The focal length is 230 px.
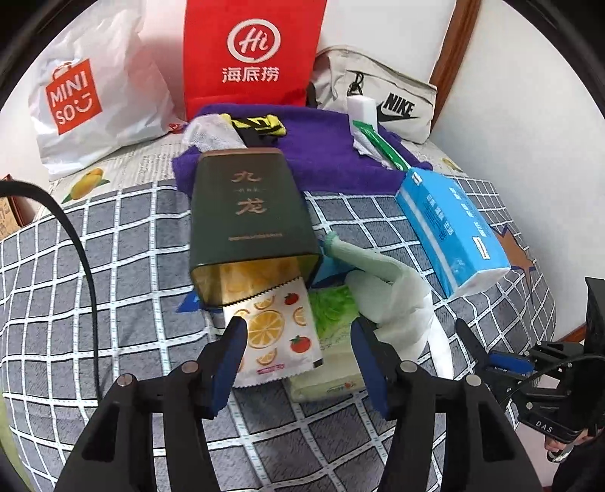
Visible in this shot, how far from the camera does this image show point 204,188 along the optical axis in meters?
0.147

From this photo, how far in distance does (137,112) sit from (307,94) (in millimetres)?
336

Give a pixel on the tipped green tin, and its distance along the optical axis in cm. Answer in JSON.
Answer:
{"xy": [249, 211], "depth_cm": 14.0}

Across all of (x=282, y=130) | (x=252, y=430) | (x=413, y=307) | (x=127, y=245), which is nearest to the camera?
(x=252, y=430)

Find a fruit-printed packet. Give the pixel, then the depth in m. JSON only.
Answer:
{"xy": [278, 333], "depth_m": 0.134}

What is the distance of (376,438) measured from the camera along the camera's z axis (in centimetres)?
12.6

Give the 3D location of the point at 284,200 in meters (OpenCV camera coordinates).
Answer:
(-0.010, -0.042, 0.152)

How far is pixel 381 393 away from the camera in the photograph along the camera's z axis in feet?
0.228

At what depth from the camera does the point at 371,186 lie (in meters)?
0.270

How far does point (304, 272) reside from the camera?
14.9cm

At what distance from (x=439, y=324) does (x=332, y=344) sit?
0.112 meters

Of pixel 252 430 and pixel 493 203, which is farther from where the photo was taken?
pixel 493 203

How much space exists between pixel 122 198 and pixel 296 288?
0.206m

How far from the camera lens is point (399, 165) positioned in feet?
0.957

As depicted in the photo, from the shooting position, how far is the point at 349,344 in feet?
0.445

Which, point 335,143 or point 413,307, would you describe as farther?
point 335,143

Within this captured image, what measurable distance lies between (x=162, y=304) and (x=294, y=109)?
0.371 meters

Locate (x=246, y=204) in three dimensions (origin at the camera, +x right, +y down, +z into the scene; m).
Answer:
(-0.033, -0.037, 0.143)

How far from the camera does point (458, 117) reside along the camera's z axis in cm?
51.0
